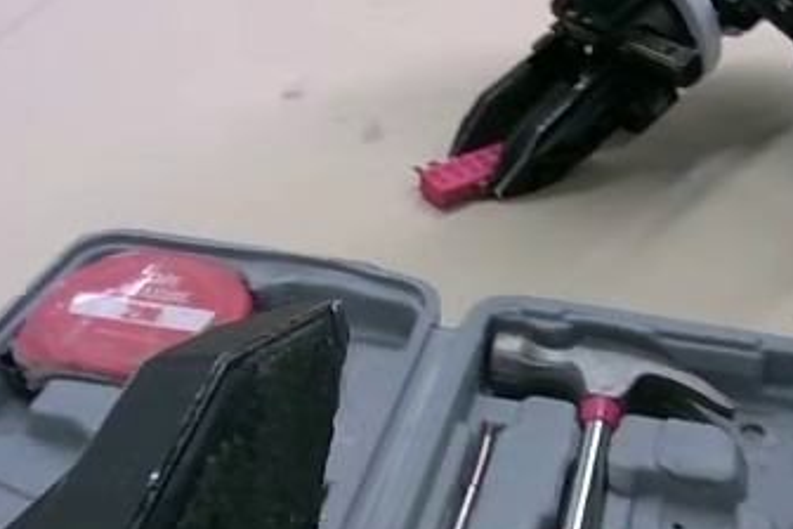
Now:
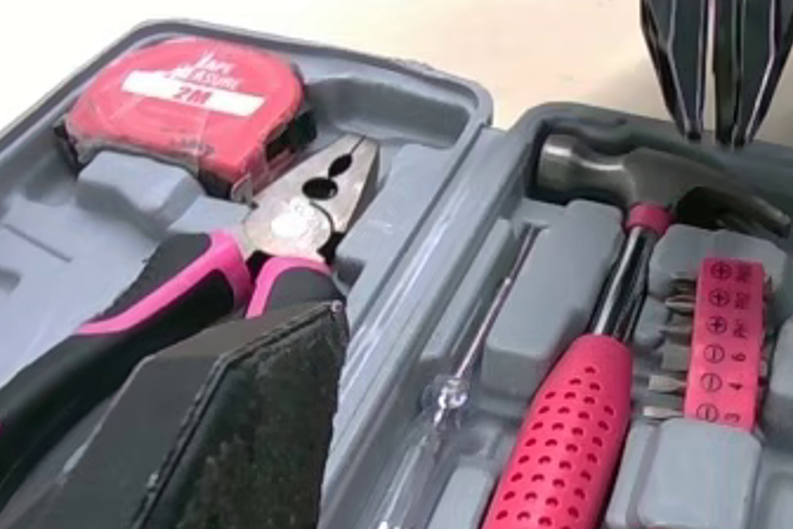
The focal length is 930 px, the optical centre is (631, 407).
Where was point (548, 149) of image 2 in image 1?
[498, 345]
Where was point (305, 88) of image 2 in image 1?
[254, 296]
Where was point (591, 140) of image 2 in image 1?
[538, 332]
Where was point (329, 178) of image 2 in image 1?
hidden
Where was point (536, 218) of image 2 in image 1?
[494, 416]
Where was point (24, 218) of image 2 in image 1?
out of view
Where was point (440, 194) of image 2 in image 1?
[398, 402]
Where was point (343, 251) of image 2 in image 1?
hidden
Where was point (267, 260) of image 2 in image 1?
hidden
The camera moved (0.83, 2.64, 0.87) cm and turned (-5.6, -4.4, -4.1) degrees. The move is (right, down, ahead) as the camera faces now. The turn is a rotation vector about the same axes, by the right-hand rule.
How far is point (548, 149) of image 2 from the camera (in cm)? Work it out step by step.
Same point in image 1: (498, 345)
Lens distortion: small
Corrected for the turn = (498, 345) rotated by (5.6, 4.4, 4.1) degrees = (577, 247)
Disparity in y = 247 - 149 = 98 px
Pixels from centre = 247 - 407 = -160 px
Depth = (focal length * move down - pixels from centre * move ahead) / disparity = (930 * 2.64 - (-160) * 0.87) / 98 = (2455.2 - (-139.2)) / 98 = 2594.4 / 98 = 26.5 cm
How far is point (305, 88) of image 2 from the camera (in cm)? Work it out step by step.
Same point in image 1: (254, 296)
Lens distortion: small
Corrected for the turn = (254, 296) rotated by (5.6, 4.4, 4.1) degrees = (341, 183)
Disparity in y = 183 - 88 = 95 px
Pixels from centre = 183 - 407 = -224 px
Depth = (focal length * move down - pixels from centre * move ahead) / disparity = (930 * 2.64 - (-224) * 0.87) / 95 = (2455.2 - (-194.88)) / 95 = 2650.08 / 95 = 27.9 cm
